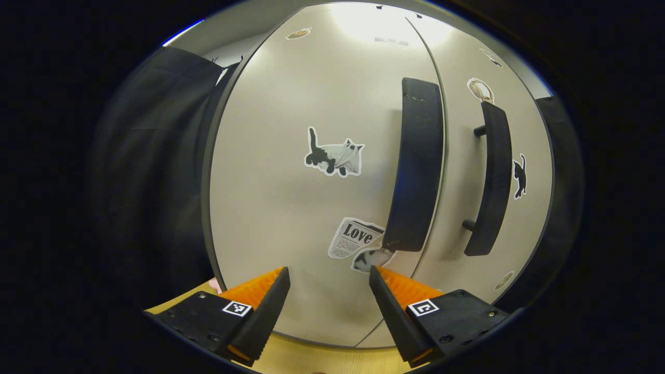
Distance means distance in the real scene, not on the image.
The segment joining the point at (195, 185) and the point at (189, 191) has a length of 0.048 m.
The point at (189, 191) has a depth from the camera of 0.612 m.
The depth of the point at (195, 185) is 0.640 m.
